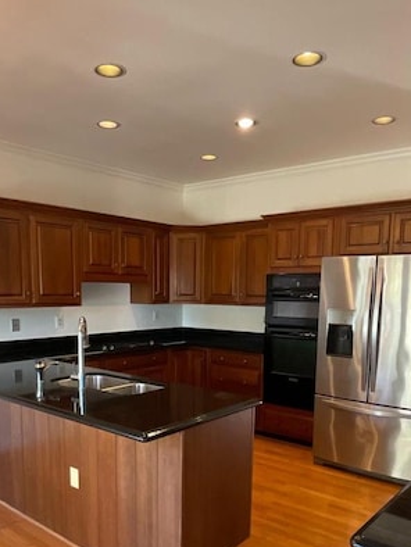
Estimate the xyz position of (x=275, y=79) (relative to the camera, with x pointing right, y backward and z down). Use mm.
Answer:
(387, -3035, -1038)

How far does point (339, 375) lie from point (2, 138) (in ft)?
11.0

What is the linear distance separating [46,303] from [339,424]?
2654mm

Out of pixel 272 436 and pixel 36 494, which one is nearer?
pixel 36 494

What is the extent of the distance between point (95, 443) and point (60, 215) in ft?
7.94

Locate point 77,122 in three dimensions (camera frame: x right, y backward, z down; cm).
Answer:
(-94, -380, -104)

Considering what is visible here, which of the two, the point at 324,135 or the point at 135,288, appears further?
the point at 135,288

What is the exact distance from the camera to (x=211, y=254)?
534cm

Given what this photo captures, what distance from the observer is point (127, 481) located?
7.33ft

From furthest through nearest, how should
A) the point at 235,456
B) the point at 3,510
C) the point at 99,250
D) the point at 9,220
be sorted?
the point at 99,250 > the point at 9,220 > the point at 3,510 > the point at 235,456

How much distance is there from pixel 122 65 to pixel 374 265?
87.1 inches

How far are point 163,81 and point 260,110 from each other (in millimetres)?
764

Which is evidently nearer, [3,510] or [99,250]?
[3,510]

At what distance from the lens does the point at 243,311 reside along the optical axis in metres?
5.46

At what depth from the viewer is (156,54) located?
2737mm

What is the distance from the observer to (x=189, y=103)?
3.41 m

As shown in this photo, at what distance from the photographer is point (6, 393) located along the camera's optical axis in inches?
104

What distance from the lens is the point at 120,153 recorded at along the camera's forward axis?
4.65 meters

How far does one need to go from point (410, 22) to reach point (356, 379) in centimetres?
239

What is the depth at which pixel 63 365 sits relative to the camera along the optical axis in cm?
363

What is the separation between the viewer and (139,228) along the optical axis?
504 cm

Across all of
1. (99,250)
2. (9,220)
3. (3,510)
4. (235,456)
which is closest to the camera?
(235,456)

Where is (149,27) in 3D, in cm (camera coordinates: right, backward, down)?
(-26, -247, -107)
